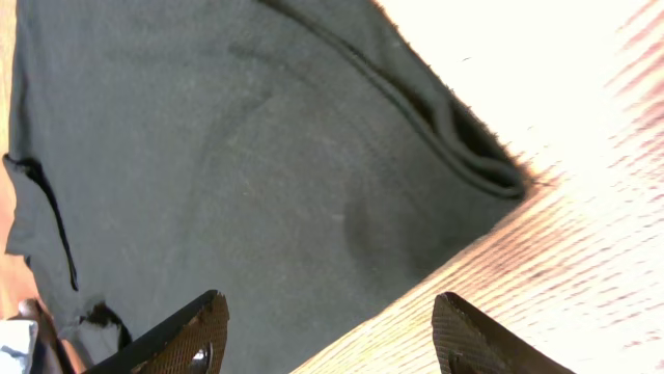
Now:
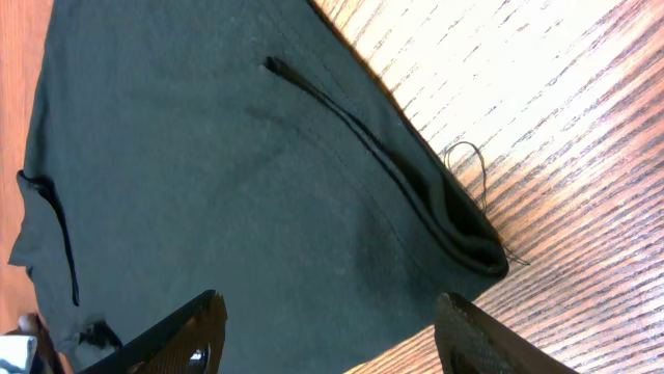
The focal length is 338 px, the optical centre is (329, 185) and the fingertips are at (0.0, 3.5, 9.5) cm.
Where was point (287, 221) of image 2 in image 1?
[281, 171]
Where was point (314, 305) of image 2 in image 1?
[314, 260]
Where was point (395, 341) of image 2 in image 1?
[404, 288]
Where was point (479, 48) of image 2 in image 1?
out of view
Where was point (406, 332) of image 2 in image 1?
[413, 279]
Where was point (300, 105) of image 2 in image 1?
[286, 35]
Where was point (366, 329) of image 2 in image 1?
[371, 279]
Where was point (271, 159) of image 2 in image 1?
[259, 104]
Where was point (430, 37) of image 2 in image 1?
out of view
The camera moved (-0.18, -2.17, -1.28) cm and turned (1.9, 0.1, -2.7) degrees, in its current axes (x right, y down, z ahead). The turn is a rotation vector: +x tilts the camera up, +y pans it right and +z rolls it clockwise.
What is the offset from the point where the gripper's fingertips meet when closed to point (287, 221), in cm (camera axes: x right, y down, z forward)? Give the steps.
In image 1: (281, 171)
Lens distortion: small
Corrected for the turn = (281, 171) rotated by (-1.9, -0.1, 2.7) degrees = (281, 180)
Parallax in y = 180 − 221 = -41 px
Pixels from centre = 180 − 185 = -5 px
Depth = (focal length × move down − pixels from centre × move ahead) / parallax = (338 × (-2.17) − (-5) × (-1.28)) / (-41) = (-733.46 − 6.4) / (-41) = -739.86 / (-41) = 18.0 cm
Right of the camera = (x − centre x) × depth / focal length = (287 − 329) × 18.0 / 338 = -2.2 cm
Down from the camera = (y − centre y) × depth / focal length = (221 − 185) × 18.0 / 338 = 1.9 cm
Offset = (right, down, depth) − fingertips = (-2.2, 1.9, 18.0) − (0.0, 3.5, 9.5) = (-2.2, -1.6, 8.5) cm
Between the fingers? no
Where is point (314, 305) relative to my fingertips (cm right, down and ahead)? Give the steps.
In image 1: (314, 260)
Lens distortion: small
Corrected for the turn = (314, 260) rotated by (-1.9, -0.1, 2.7) degrees = (309, 271)
Parallax in y = 271 − 305 = -34 px
Pixels from centre = 271 − 185 = 86 px
Depth = (focal length × move down − pixels from centre × move ahead) / parallax = (338 × (-2.17) − 86 × (-1.28)) / (-34) = (-733.46 − (-110.08)) / (-34) = -623.38 / (-34) = 18.3 cm
Right of the camera = (x − centre x) × depth / focal length = (314 − 329) × 18.3 / 338 = -0.8 cm
Down from the camera = (y − centre y) × depth / focal length = (305 − 185) × 18.3 / 338 = 6.5 cm
Offset = (right, down, depth) − fingertips = (-0.8, 6.5, 18.3) − (0.0, 3.5, 9.5) = (-0.8, 3.0, 8.8) cm
Between the fingers? no
